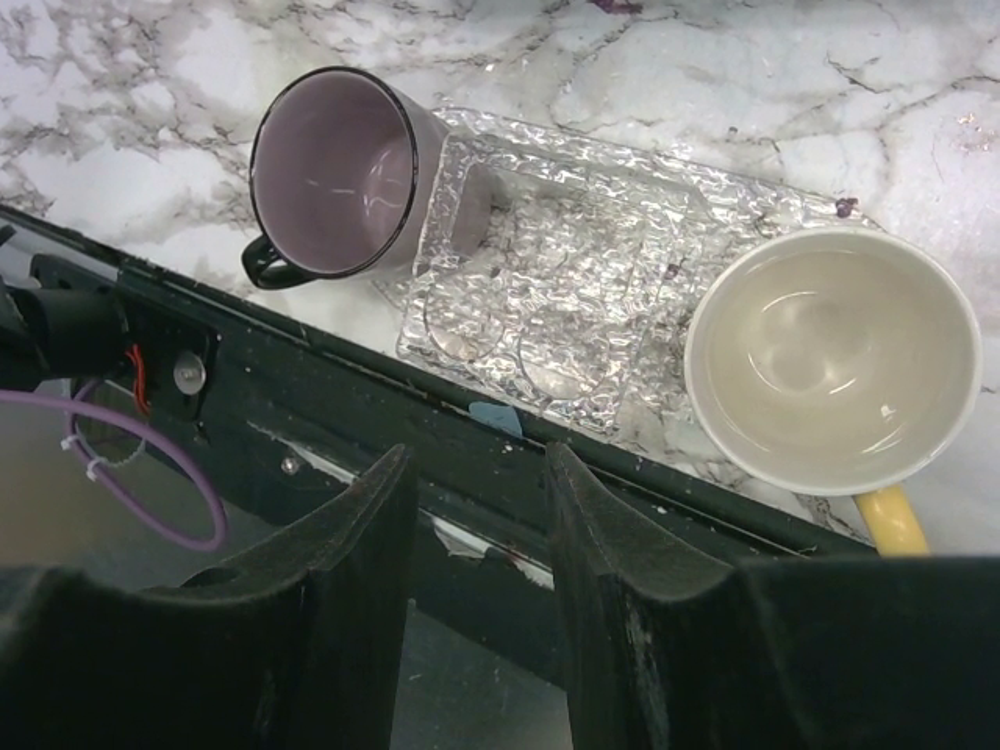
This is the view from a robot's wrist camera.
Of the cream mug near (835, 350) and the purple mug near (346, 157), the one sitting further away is the purple mug.
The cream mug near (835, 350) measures 3.1 inches across.
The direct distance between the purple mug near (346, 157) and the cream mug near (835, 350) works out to 10.0 inches.
